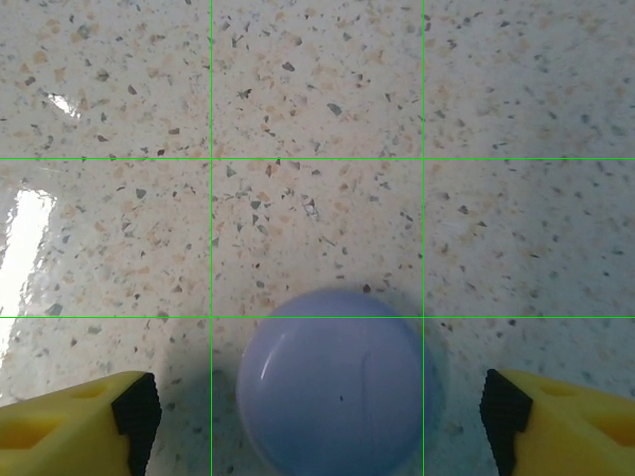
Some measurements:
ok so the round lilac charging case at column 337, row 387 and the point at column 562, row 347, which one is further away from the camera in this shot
The point at column 562, row 347 is more distant.

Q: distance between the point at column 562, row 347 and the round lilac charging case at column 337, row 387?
Estimated: 0.074 m.

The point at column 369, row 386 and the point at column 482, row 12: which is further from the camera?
Looks like the point at column 482, row 12.

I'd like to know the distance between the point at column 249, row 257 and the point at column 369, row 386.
Looks like 0.047 m.

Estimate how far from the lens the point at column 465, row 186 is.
Approximately 0.127 m.

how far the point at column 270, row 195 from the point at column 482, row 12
Around 0.092 m, point to point.

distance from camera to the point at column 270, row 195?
Roughly 0.120 m.

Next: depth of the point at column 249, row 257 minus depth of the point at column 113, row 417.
The point at column 249, row 257 sits 0.042 m further back.

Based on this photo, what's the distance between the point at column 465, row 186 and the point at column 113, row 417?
About 0.109 m apart.

